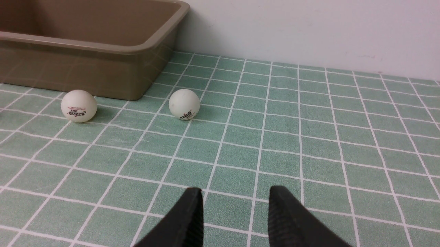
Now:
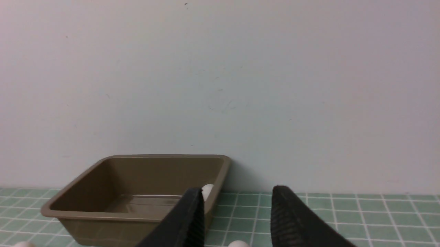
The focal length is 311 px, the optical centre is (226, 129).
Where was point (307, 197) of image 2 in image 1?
[271, 66]
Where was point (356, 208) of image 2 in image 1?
[323, 79]
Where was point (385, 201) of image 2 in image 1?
[355, 77]
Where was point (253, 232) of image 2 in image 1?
[205, 90]
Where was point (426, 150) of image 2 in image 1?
[415, 22]
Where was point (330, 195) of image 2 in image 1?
[298, 66]
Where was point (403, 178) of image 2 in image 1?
[380, 54]
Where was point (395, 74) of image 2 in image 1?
out of view
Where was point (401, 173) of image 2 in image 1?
[380, 48]
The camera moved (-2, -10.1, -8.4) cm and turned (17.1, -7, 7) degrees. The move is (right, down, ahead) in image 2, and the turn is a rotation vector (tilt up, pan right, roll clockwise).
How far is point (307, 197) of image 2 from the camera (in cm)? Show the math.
In image 1: (271, 66)
Lens distortion: small
With the camera's turn undone = (271, 66) rotated by (-17.1, 7, -7) degrees = (307, 152)
Parallax in y = 152 - 197 = -45 px
Pixels from centre = 152 - 129 = 23 px
Depth = (focal length * move down - pixels from centre * move ahead) / parallax = (311 * (-10.1) - 23 * (-8.4)) / (-45) = (-3141.1 - (-193.2)) / (-45) = -2947.9 / (-45) = 65.5 cm
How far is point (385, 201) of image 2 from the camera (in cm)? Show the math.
In image 1: (355, 77)
Lens distortion: small
With the camera's turn undone = (355, 77) rotated by (-17.1, 7, -7) degrees = (398, 152)
Parallax in y = 152 - 201 = -49 px
Pixels from centre = 152 - 129 = 23 px
Depth = (focal length * move down - pixels from centre * move ahead) / parallax = (311 * (-10.1) - 23 * (-8.4)) / (-49) = (-3141.1 - (-193.2)) / (-49) = -2947.9 / (-49) = 60.2 cm
